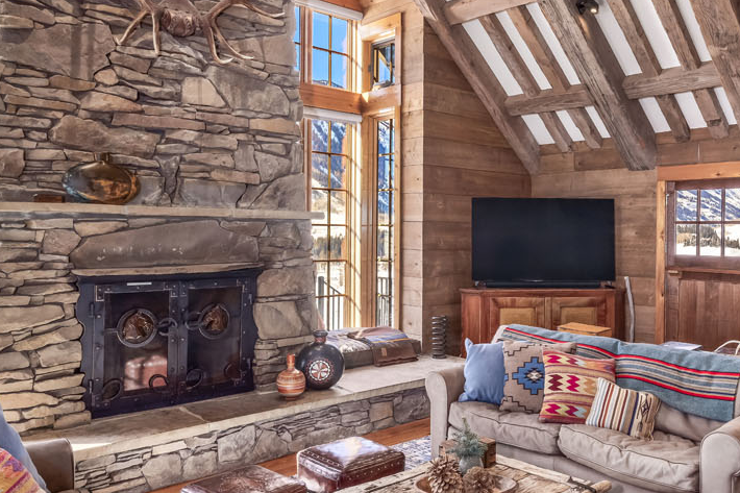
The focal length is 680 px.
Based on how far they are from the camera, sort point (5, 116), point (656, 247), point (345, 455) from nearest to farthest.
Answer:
point (345, 455) → point (5, 116) → point (656, 247)

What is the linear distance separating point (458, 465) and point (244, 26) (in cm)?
336

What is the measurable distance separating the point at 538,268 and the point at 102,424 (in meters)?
3.78

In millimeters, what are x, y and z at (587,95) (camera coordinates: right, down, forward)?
(1841, -1271, 5529)

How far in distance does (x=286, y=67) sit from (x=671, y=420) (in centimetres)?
337

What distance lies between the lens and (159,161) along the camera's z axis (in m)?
4.37

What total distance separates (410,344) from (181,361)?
83.0 inches

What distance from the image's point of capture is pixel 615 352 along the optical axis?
12.3ft

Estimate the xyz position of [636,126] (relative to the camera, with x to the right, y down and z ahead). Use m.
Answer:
(2.29, -1.03, 5.59)

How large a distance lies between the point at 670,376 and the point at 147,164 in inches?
129

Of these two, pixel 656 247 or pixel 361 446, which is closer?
pixel 361 446

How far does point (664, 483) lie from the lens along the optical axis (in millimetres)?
2937

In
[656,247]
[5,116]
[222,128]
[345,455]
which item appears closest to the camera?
[345,455]

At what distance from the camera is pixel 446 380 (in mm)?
3990

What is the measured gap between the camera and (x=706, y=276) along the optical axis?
5497 millimetres

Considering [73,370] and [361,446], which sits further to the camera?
[73,370]

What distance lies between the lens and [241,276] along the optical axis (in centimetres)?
459

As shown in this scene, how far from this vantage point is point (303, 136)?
605 centimetres

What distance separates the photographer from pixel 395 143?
20.6 ft

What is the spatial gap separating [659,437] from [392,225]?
351 centimetres

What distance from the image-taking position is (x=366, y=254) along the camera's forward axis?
20.8 ft

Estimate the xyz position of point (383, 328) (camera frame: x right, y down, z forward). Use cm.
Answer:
(15, 73, 614)

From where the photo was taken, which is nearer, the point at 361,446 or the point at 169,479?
the point at 361,446
